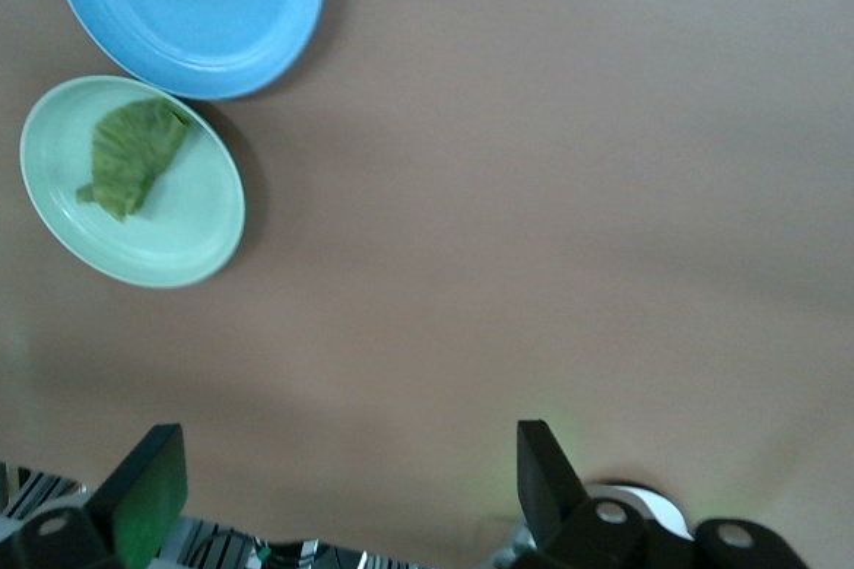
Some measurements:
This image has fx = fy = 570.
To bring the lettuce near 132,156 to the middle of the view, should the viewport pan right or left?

Left.

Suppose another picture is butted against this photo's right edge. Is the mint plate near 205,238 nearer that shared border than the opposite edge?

No.

